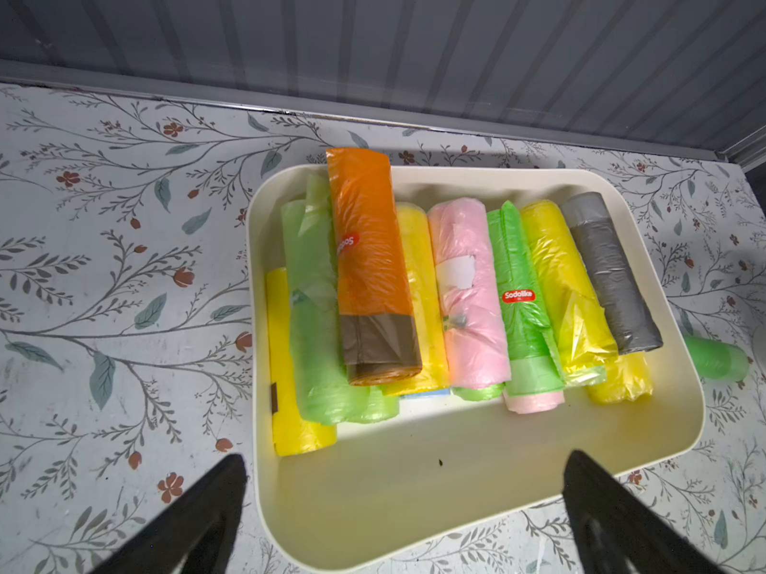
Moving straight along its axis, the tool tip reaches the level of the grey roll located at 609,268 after 200 mm.
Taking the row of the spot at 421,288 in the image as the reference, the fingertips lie below it.
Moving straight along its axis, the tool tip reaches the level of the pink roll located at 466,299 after 139 mm.
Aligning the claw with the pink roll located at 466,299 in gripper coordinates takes 46 mm right and 23 mm down.
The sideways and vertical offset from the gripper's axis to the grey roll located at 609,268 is 185 mm right and 28 mm down.
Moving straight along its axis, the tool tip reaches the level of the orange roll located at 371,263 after 116 mm.
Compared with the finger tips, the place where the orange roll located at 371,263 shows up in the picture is higher.
